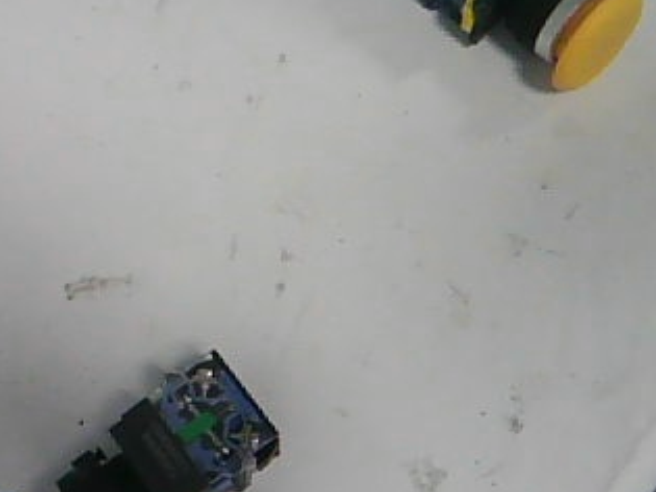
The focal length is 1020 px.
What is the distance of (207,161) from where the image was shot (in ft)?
1.162

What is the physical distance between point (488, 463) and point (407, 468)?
25 millimetres

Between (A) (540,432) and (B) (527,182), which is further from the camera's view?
(B) (527,182)

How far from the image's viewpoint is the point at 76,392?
12.81 inches

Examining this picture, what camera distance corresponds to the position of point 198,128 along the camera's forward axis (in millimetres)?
359

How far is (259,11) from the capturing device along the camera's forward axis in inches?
14.73

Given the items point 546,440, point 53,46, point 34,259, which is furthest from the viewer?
point 53,46

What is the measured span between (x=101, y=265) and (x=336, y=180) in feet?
0.280

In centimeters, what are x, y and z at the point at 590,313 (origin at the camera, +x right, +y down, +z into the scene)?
(8.3, 2.2, 33.2)

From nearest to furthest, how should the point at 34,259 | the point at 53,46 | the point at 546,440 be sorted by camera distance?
the point at 546,440, the point at 34,259, the point at 53,46

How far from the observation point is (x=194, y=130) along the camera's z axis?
358 mm

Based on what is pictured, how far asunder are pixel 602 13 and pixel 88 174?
177mm

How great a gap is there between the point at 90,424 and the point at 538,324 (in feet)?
0.481

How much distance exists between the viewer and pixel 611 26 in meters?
0.333

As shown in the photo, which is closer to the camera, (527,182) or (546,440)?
(546,440)

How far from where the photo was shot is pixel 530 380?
1.065ft

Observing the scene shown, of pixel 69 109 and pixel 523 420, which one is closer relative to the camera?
pixel 523 420

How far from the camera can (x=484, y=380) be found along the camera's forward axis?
1.066 feet

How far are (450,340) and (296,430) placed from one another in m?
0.057

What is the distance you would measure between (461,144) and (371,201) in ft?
0.120

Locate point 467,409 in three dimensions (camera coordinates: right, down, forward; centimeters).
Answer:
(4.3, 5.1, 32.2)

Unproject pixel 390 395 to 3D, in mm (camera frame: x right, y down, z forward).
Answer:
(20, 47, 324)

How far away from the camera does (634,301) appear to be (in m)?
0.333
